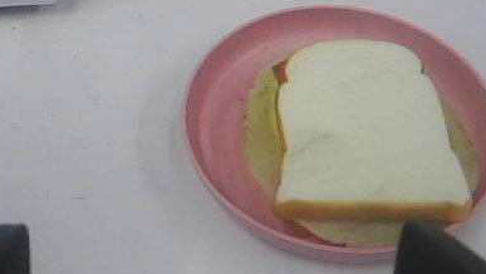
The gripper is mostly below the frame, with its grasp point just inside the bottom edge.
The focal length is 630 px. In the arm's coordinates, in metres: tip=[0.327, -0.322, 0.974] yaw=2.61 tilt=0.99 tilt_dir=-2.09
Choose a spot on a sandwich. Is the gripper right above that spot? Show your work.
Sandwich: at (361, 130)
Where the gripper would land: below the picture
Offset right in the picture: about 0.090 m
Offset up in the picture: about 0.166 m
Picture right, in the arm's axes = (cos(yaw), sin(yaw)) = (cos(2.61), sin(2.61)) = (-0.862, 0.507)
Picture up, in the arm's axes = (-sin(yaw), cos(yaw)) = (-0.507, -0.862)
Move = offset right * picture right + offset up * picture up = 0.090 * (-0.862, 0.507) + 0.166 * (-0.507, -0.862) = (-0.162, -0.097) m
New position = tip + move = (0.327, -0.322) + (-0.162, -0.097) = (0.165, -0.419) m
Length of the move = sqrt((-0.162)^2 + (-0.097)^2) = 0.189 m
Lined up (within 0.02 m)? 0.189 >= 0.02, so no
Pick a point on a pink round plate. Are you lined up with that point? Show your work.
Pink round plate: at (220, 98)
Where the gripper would land: below the picture
Offset right in the picture: about 0.006 m
Offset up in the picture: about 0.221 m
Picture right, in the arm's axes = (cos(yaw), sin(yaw)) = (cos(2.61), sin(2.61)) = (-0.862, 0.507)
Picture up, in the arm's axes = (-sin(yaw), cos(yaw)) = (-0.507, -0.862)
Move = offset right * picture right + offset up * picture up = 0.006 * (-0.862, 0.507) + 0.221 * (-0.507, -0.862) = (-0.117, -0.187) m
New position = tip + move = (0.327, -0.322) + (-0.117, -0.187) = (0.210, -0.509) m
Length of the move = sqrt((-0.117)^2 + (-0.187)^2) = 0.221 m
Lined up (within 0.02 m)? 0.221 >= 0.02, so no
